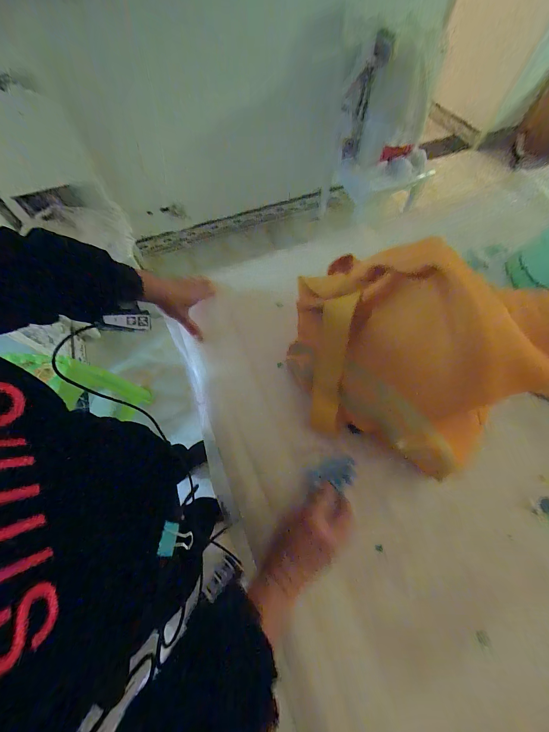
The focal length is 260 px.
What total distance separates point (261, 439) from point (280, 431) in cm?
3.5

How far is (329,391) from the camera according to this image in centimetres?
39.2

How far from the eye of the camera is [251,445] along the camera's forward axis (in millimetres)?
429

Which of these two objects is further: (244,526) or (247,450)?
(247,450)

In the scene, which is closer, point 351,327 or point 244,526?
point 351,327

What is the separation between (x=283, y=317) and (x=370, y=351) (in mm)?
230

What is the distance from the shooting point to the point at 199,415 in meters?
0.450

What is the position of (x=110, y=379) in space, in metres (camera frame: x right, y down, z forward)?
(-0.262, 0.021, 0.408)

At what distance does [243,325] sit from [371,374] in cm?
27.7

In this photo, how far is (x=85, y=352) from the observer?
374 mm

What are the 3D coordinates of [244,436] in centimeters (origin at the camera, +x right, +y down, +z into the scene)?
(-5.1, 12.1, 43.8)

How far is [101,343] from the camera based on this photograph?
14.88 inches

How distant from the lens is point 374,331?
313 mm

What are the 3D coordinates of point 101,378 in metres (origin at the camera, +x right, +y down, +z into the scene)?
(-0.272, 0.020, 0.403)

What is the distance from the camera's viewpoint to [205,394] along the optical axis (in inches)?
18.17

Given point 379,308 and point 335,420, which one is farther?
point 335,420

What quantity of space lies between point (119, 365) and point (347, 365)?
348 mm

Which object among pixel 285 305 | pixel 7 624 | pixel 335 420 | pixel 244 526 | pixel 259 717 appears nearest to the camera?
pixel 7 624

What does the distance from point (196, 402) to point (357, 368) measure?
0.910 ft

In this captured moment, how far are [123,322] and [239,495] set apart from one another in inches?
12.17

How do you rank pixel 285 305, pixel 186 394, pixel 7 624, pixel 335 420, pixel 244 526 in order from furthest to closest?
pixel 285 305 > pixel 186 394 > pixel 335 420 > pixel 244 526 > pixel 7 624

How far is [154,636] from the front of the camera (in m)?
0.264

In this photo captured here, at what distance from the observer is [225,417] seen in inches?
17.87
